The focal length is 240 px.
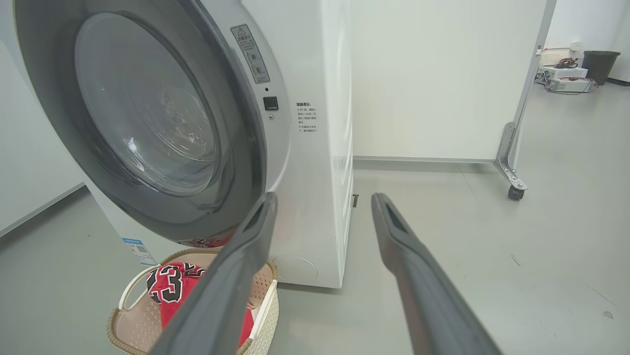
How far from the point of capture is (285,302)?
55.2 centimetres

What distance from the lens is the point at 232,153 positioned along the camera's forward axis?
31.7 centimetres

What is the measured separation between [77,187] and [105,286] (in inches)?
21.29

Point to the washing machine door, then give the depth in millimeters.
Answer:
(147, 124), 474 millimeters

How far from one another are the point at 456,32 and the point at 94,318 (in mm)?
1241

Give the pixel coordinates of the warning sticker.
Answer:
(250, 53)

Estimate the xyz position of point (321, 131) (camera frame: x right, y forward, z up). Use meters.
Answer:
(0.012, 0.348, 0.064)

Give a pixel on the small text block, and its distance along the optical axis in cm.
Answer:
(303, 117), 34.2 cm

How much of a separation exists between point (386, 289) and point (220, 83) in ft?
1.778

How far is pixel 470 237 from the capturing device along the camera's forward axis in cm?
67.8

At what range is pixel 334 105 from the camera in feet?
1.153

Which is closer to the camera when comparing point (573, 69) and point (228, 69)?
point (228, 69)

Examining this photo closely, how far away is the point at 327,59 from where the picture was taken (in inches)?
11.89

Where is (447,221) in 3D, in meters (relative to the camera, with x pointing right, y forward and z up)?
(0.414, 0.739, -0.138)

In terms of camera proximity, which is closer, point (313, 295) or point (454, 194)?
point (313, 295)

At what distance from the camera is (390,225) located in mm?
80

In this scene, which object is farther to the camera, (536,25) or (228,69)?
(536,25)

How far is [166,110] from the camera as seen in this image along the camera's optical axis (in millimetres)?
445

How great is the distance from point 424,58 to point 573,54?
252.4cm

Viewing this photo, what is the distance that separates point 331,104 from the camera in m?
0.335
